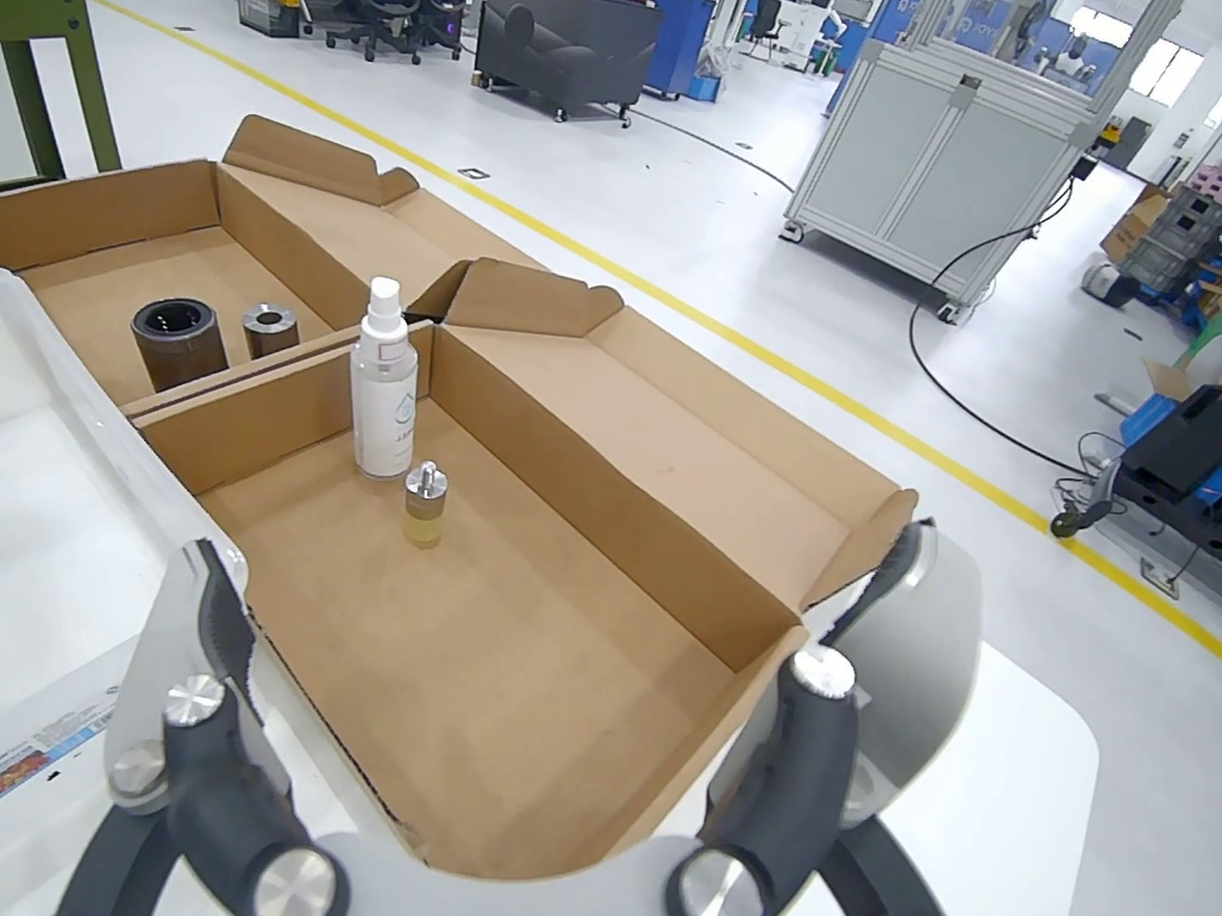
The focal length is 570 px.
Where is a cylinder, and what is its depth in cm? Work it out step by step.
Position in the image: (180, 345)
Opposite edges: (141, 352), (217, 325)
Size in the image = sqrt((217 - 141)^2 + (352 - 325)^2) = 81 px
Real size: about 4.9 cm
Distance = focal length * real size / size in the image = 570 * 4.9 / 81 = 34.5 cm
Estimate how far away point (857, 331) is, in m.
2.175
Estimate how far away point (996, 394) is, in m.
2.047
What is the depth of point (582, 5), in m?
2.952
